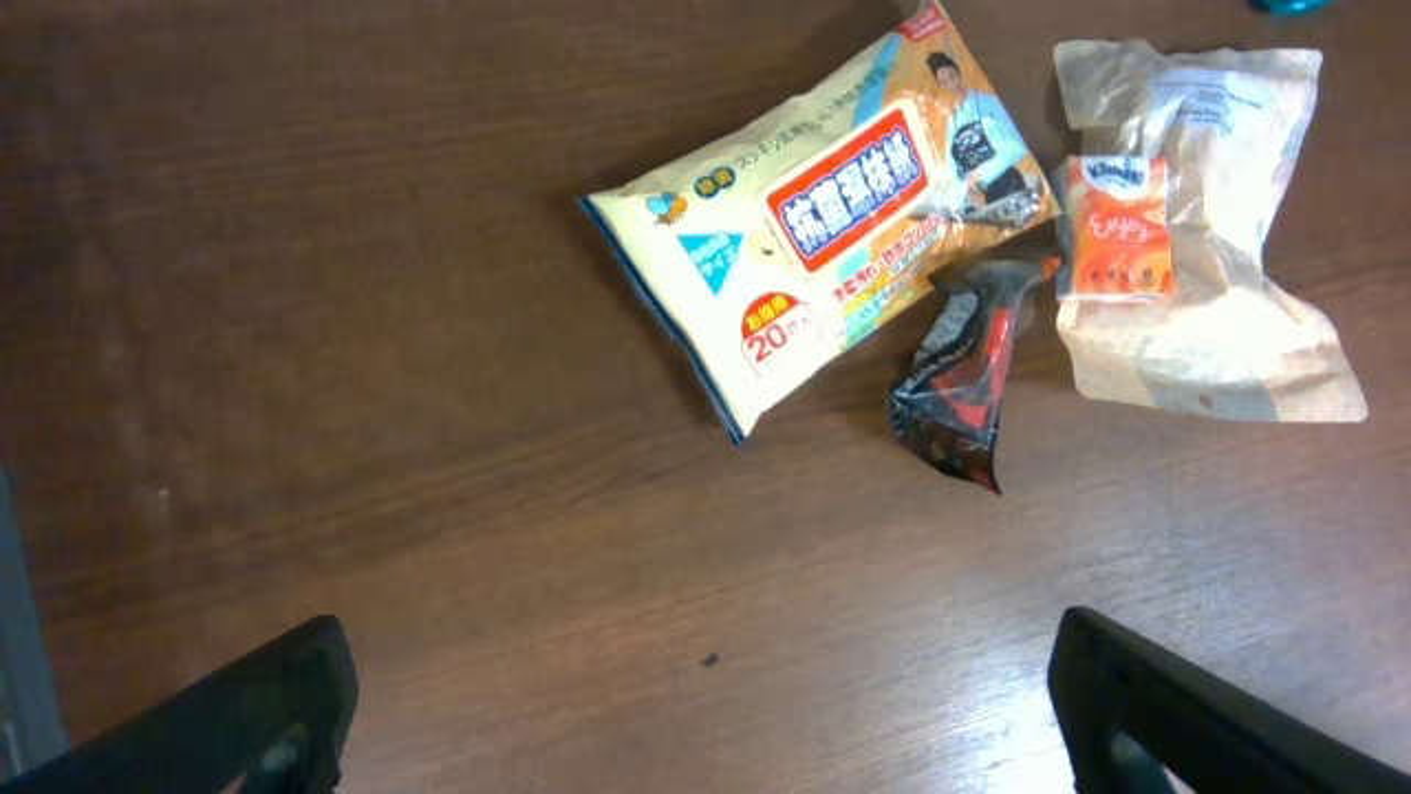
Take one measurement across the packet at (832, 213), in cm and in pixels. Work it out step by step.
Actual span ≈ 20.3 cm
Opposite edges: (660, 321), (1001, 109)
Span in pixels = √((1001 − 660)² + (321 − 109)²) = 402 px
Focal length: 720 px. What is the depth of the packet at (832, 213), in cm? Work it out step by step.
Depth = focal length × actual span / span in pixels = 720 × 20.3 / 402 = 36.4 cm
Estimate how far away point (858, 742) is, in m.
0.359
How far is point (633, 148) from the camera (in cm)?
36.4
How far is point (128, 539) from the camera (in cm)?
31.1
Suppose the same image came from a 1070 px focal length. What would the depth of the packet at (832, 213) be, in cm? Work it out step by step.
Depth = focal length × actual span / span in pixels = 1070 × 20.3 / 402 = 54.0 cm
